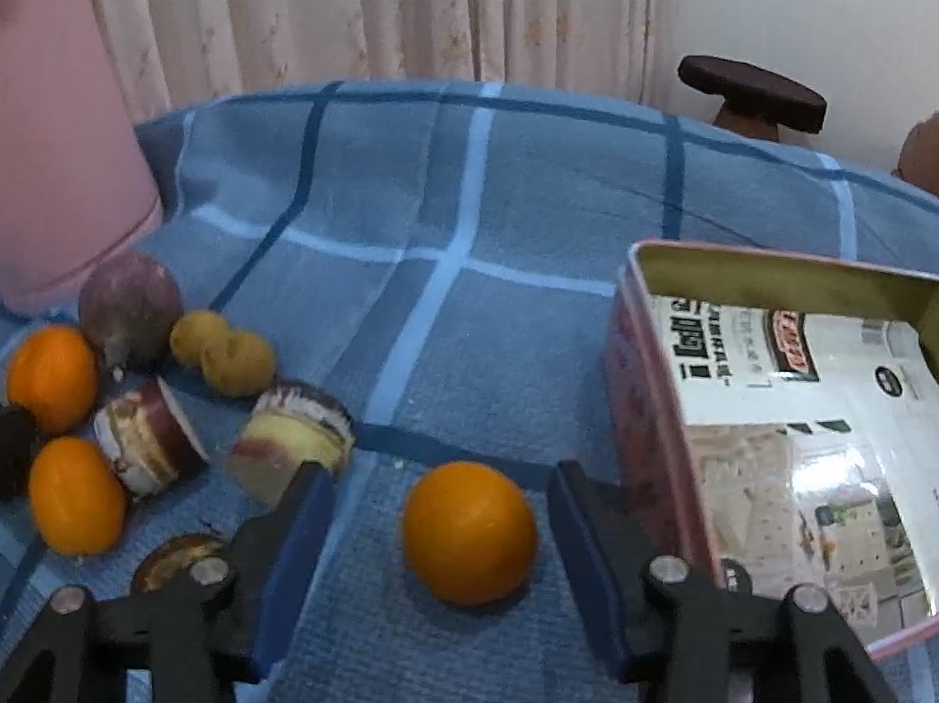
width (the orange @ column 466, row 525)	3.4 centimeters.
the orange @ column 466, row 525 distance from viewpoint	11.4 centimeters.
